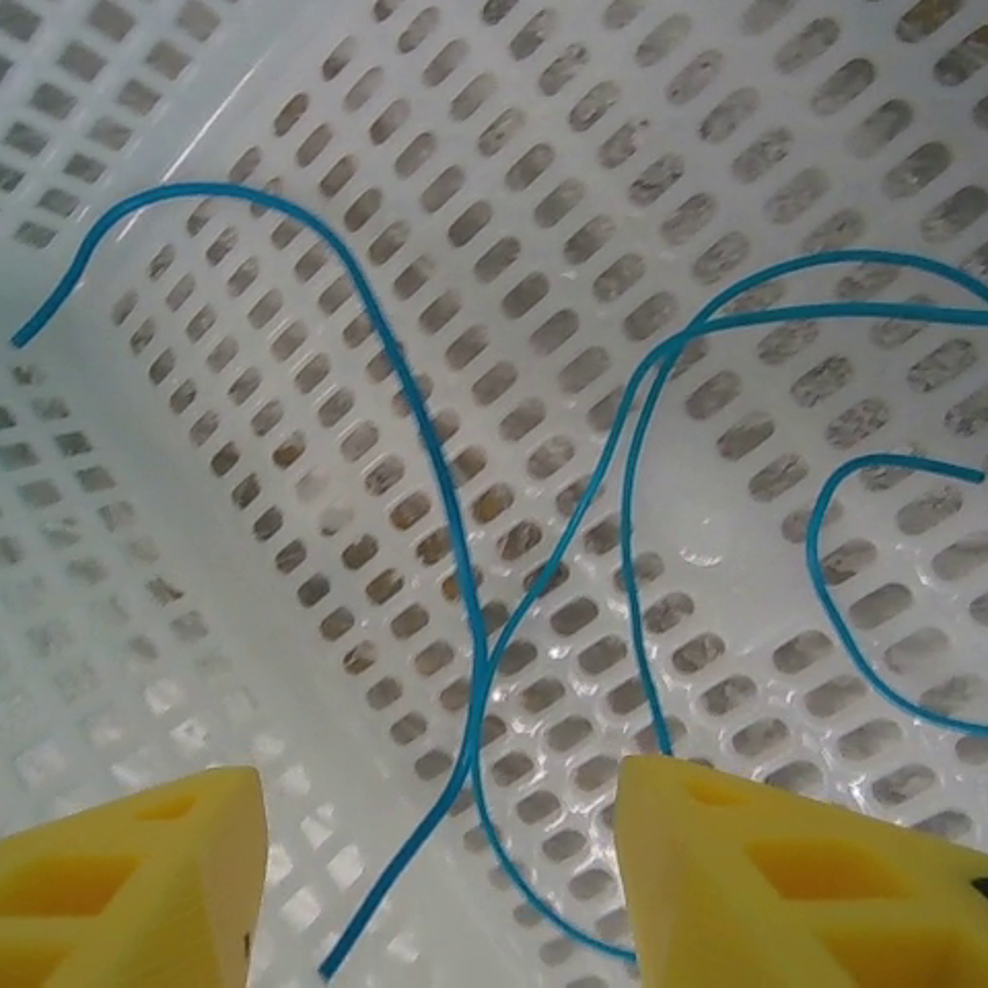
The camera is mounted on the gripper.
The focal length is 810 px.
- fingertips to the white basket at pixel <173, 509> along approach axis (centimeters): 10.3
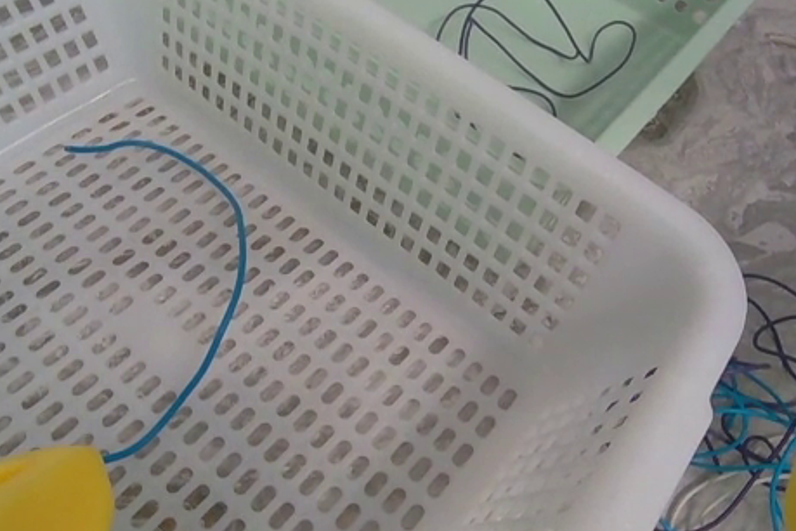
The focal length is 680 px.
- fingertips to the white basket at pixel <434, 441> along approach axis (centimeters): 14.4
